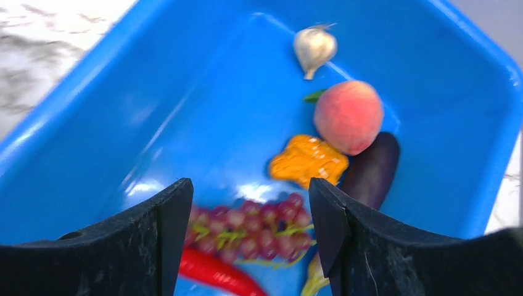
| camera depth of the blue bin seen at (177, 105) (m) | 0.281 |
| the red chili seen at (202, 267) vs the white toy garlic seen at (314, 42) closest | red chili |
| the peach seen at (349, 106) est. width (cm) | 7.0 |
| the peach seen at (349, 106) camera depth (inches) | 10.4 |
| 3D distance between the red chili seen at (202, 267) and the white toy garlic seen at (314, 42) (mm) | 253 |
